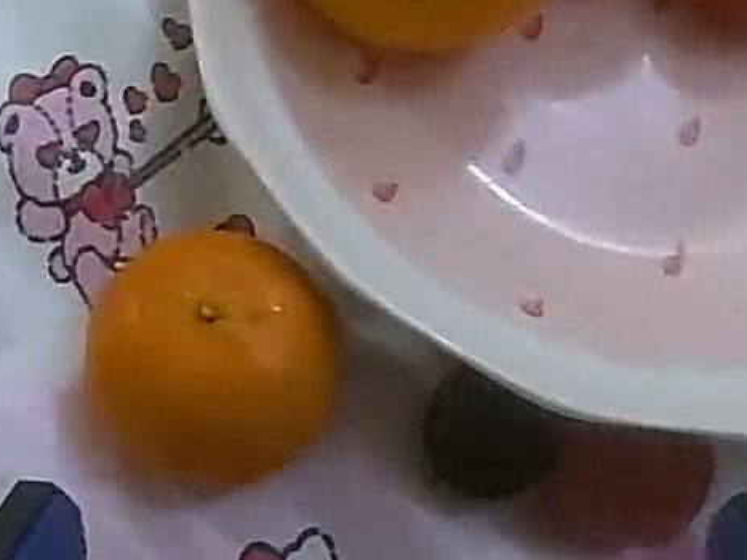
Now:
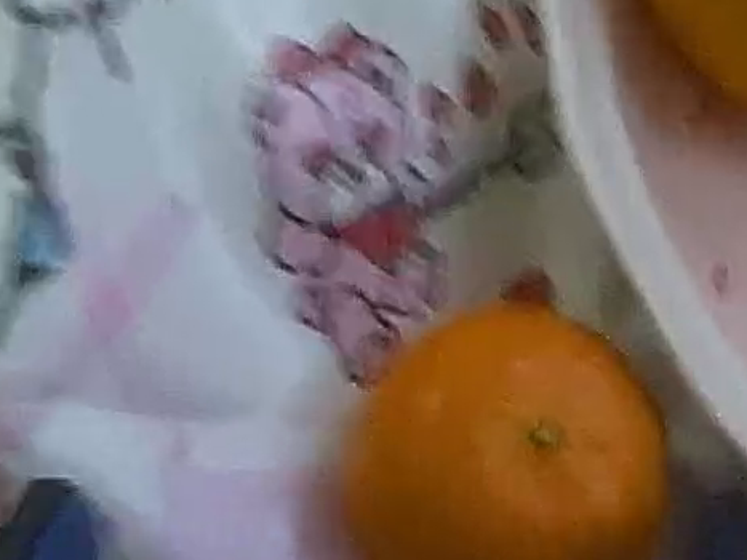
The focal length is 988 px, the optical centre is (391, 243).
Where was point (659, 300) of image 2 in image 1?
[304, 212]
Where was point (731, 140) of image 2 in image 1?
[398, 85]
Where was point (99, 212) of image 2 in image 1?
out of view
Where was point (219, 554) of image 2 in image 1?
[4, 456]
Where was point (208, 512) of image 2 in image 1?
out of view
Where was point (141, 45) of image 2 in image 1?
out of view
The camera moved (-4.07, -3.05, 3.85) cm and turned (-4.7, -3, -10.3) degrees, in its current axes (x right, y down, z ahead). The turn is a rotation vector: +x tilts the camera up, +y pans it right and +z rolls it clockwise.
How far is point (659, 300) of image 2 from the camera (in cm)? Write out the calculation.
Same point in image 1: (304, 212)
Lens distortion: too large to triangulate
Depth by eye ≈ 12.6 cm
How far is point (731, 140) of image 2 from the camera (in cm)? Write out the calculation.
Same point in image 1: (398, 85)
Lens distortion: too large to triangulate
Depth by eye ≈ 16.8 cm
